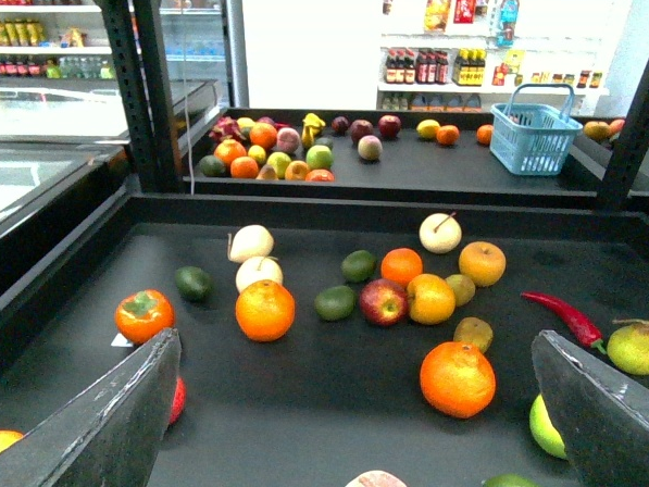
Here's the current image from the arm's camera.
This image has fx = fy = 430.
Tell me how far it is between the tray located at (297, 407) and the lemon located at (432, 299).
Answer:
28.9cm.
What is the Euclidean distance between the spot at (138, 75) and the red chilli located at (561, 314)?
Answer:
98.3cm.
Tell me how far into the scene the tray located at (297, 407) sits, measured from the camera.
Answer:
61.1cm.
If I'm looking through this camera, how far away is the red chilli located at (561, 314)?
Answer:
77.1cm.
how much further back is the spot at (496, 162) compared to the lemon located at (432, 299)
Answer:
88.4cm.
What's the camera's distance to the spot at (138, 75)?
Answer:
94.3cm.
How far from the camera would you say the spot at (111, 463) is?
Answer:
7.2cm.
